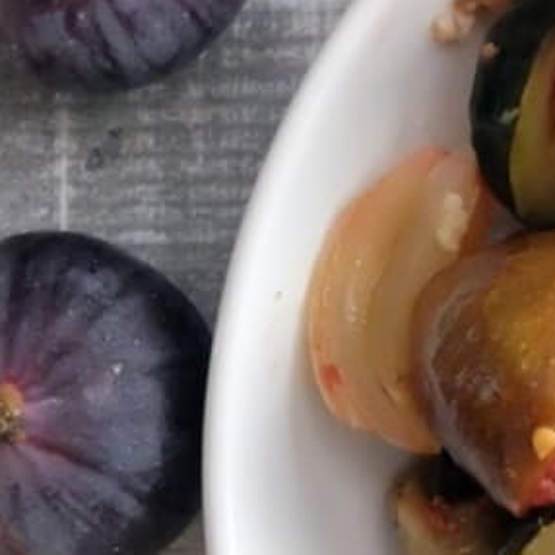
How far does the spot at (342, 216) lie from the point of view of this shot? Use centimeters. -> 44.3 cm
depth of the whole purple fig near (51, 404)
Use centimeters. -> 44.2 cm
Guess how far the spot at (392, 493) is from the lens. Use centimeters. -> 45.9 cm
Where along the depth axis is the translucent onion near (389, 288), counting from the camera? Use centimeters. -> 44.3 cm
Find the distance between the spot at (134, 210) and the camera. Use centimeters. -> 48.0 cm
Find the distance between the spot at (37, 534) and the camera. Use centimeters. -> 45.2 cm
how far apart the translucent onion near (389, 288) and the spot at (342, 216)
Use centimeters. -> 1.2 cm
